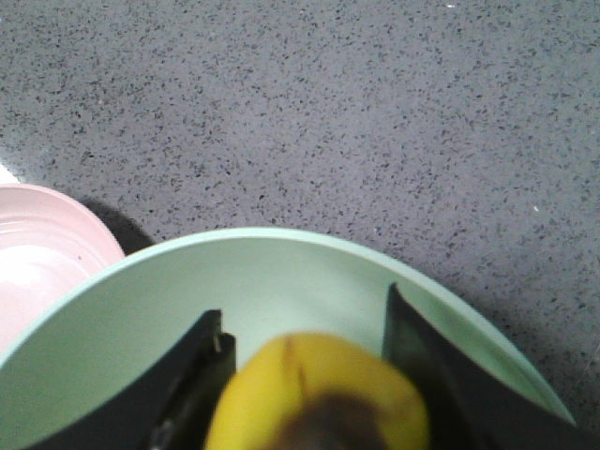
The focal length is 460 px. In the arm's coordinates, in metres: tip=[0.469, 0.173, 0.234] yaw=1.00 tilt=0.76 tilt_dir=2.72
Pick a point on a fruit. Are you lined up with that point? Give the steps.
Fruit: pixel (319, 395)
Spot straight below the gripper: (308, 340)
Error right in the picture ≈ 0.007 m
Error up in the picture ≈ -0.013 m
Picture right, in the arm's axes = (cos(yaw), sin(yaw)) = (cos(1.00), sin(1.00)) = (0.540, 0.841)
Picture up, in the arm's axes = (-sin(yaw), cos(yaw)) = (-0.841, 0.540)
Move = error right × picture right + error up × picture up = 0.007 × (0.540, 0.841) + (-0.013) × (-0.841, 0.540) = (0.015, -0.001) m
Goal = tip + move = (0.469, 0.173) + (0.015, -0.001) = (0.484, 0.172) m
Distance to move = √(0.015² + (-0.001)²) = 0.015 m
Lined up (within 0.02 m)? 0.015 < 0.02, so yes
